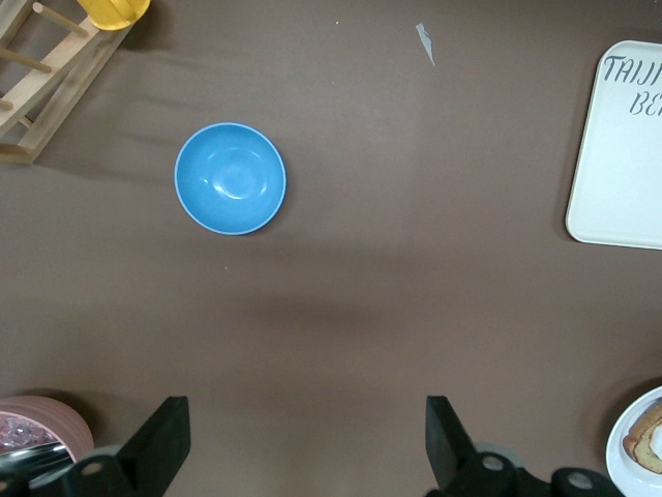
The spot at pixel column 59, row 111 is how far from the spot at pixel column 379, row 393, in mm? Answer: 577 mm
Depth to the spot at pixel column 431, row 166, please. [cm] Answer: 54.0 cm
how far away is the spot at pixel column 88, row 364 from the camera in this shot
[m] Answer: 0.580 m
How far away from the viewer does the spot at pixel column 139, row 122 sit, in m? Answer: 0.517 m
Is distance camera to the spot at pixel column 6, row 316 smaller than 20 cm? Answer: Nope
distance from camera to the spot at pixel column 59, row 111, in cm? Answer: 49.8 cm
